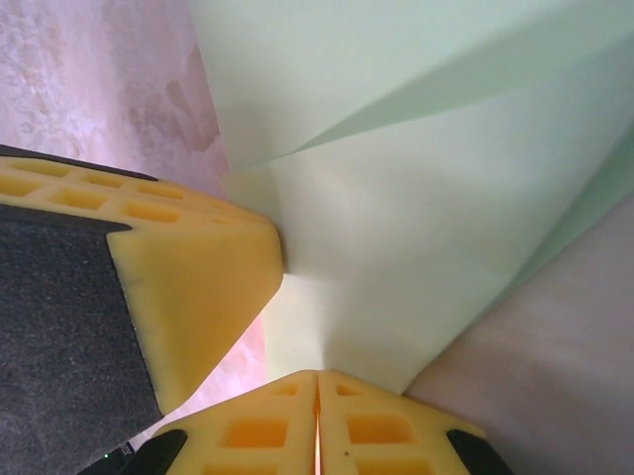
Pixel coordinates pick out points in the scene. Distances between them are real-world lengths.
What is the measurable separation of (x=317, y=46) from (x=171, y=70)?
0.194 ft

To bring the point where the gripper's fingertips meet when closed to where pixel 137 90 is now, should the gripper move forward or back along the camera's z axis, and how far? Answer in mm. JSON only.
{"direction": "forward", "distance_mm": 36}

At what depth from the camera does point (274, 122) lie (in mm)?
83

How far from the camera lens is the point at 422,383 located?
0.235ft

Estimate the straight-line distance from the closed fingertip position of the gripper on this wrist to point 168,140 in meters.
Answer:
0.087

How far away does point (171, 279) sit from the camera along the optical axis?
6.4cm

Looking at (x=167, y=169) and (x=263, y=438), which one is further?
(x=167, y=169)

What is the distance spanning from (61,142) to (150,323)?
0.699ft

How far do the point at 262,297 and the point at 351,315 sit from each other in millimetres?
20

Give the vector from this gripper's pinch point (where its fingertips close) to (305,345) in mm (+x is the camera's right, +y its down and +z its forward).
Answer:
(-4, -10, 3)

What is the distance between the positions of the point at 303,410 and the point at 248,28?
0.252ft

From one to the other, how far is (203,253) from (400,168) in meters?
0.037

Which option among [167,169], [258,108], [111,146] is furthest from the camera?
[111,146]

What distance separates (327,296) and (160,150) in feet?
0.265

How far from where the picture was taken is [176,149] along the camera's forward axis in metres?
0.120

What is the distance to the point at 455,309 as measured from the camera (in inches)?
2.46

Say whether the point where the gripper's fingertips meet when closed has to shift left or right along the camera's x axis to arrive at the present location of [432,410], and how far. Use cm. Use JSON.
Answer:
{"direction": "right", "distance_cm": 2.0}

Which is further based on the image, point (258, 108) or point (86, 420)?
point (258, 108)

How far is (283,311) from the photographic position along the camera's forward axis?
0.100 m

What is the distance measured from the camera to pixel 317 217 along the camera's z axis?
0.081 meters

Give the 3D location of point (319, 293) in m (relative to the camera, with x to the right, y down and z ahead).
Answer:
(0.000, 0.012, 0.087)

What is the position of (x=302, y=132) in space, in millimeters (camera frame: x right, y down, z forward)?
(-3, -22, 77)

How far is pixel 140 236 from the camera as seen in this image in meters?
0.061

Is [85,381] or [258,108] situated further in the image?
[258,108]

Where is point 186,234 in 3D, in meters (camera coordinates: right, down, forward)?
(-0.023, -0.001, 0.067)

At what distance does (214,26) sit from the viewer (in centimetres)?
8.9

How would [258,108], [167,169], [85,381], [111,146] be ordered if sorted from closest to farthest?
[85,381] < [258,108] < [167,169] < [111,146]
